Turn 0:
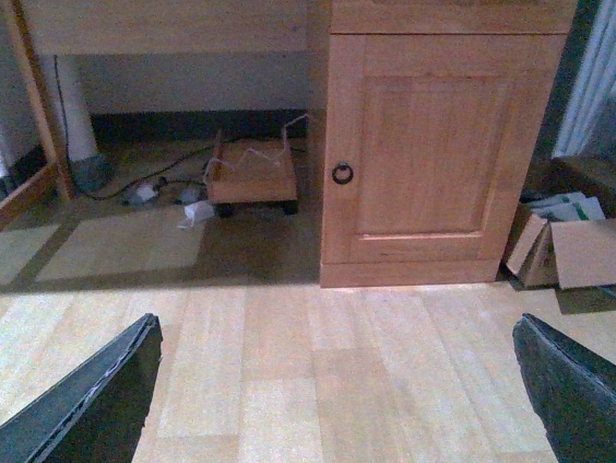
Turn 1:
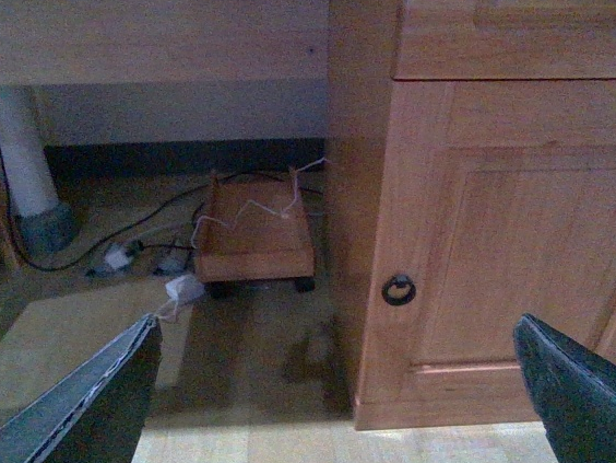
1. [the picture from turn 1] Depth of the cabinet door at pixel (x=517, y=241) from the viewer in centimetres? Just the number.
51.3
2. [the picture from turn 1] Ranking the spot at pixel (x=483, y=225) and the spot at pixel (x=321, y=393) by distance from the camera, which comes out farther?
spot at pixel (x=321, y=393)
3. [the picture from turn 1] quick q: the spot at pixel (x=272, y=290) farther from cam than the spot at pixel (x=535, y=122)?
yes
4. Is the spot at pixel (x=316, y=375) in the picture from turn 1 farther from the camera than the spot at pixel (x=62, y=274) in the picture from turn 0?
no
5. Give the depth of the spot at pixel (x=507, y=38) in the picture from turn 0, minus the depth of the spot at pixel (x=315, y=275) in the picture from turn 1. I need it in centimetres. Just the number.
-25.8
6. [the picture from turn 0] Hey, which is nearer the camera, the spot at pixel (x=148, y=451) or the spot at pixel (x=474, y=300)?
spot at pixel (x=148, y=451)
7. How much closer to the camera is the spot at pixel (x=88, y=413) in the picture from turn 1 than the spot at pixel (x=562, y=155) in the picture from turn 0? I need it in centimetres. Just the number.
123.5
